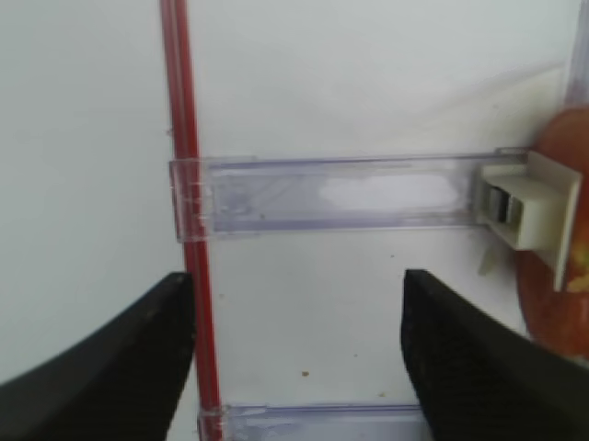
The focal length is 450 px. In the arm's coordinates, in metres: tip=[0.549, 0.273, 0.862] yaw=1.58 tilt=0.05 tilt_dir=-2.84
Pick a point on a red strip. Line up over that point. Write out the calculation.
Red strip: pixel (175, 13)
Spot straight below the gripper: (298, 197)
Gap right in the image ≈ -0.050 m
Gap up in the image ≈ 0.077 m
Image right, in the arm's axes = (cos(yaw), sin(yaw)) = (cos(1.58), sin(1.58)) = (-0.009, 1.000)
Image up, in the arm's axes = (-sin(yaw), cos(yaw)) = (-1.000, -0.009)
Move = gap right · image right + gap up · image up = -0.050 · (-0.009, 1.000) + 0.077 · (-1.000, -0.009) = (-0.077, -0.051) m
Goal = tip + move = (0.549, 0.273) + (-0.077, -0.051) = (0.472, 0.222) m
Length of the move = √((-0.077)² + (-0.051)²) = 0.092 m
Lined up to begin with (within 0.02 m)? 0.092 ≥ 0.02, so no
